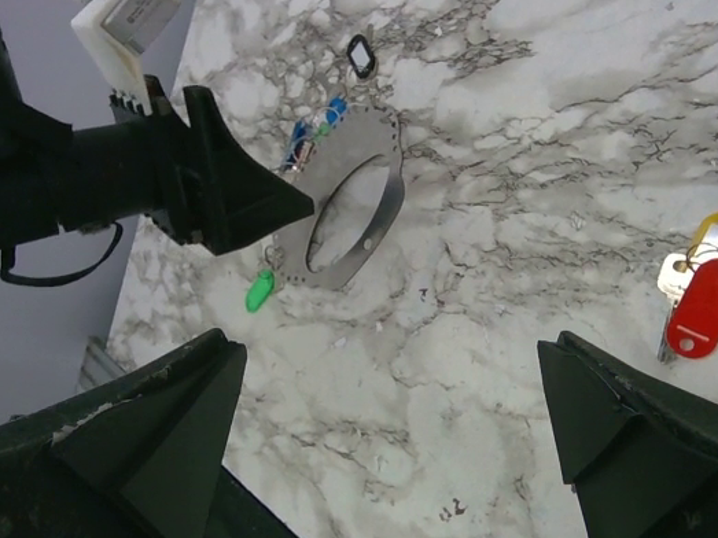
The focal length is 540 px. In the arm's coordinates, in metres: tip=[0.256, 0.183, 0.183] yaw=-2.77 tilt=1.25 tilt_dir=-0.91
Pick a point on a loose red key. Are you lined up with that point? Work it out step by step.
Loose red key: pixel (709, 305)
Spot straight below the gripper: (618, 380)
Gap right in the image ~ 0.048 m
Gap up in the image ~ 0.031 m
Image right, in the arm's axes = (cos(yaw), sin(yaw)) = (cos(-2.77), sin(-2.77)) = (-0.932, -0.363)
Image up, in the arm's axes = (-sin(yaw), cos(yaw)) = (0.363, -0.932)
Move = gap right * image right + gap up * image up = 0.048 * (-0.932, -0.363) + 0.031 * (0.363, -0.932) = (-0.033, -0.046) m
New position = tip + move = (0.256, 0.183) + (-0.033, -0.046) = (0.223, 0.137) m
Distance to move = sqrt((-0.033)**2 + (-0.046)**2) = 0.057 m
Lined up (within 0.02 m)? 0.057 >= 0.02, so no
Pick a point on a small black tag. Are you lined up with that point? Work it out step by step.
Small black tag: pixel (361, 55)
Spot straight below the gripper: (618, 380)
Gap right in the image ~ -0.179 m
Gap up in the image ~ 0.280 m
Image right, in the arm's axes = (cos(yaw), sin(yaw)) = (cos(-2.77), sin(-2.77)) = (-0.932, -0.363)
Image up, in the arm's axes = (-sin(yaw), cos(yaw)) = (0.363, -0.932)
Move = gap right * image right + gap up * image up = -0.179 * (-0.932, -0.363) + 0.280 * (0.363, -0.932) = (0.268, -0.196) m
New position = tip + move = (0.256, 0.183) + (0.268, -0.196) = (0.524, -0.013) m
Distance to move = sqrt(0.268**2 + (-0.196)**2) = 0.332 m
Lined up (within 0.02 m)? 0.332 >= 0.02, so no
